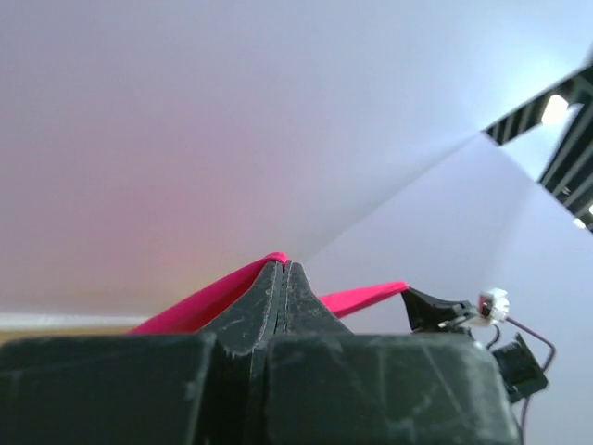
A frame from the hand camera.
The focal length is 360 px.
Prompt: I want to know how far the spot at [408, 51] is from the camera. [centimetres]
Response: Close to 56.6 cm.

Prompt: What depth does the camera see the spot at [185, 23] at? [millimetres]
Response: Somewhere near 373 mm.

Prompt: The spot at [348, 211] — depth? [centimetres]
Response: Maybe 96.1 cm.

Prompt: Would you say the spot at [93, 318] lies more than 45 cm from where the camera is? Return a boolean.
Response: true

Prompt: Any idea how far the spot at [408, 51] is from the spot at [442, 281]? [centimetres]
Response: Roughly 59.6 cm in a straight line.

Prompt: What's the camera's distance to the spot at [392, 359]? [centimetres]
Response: I'd estimate 3.3 cm.

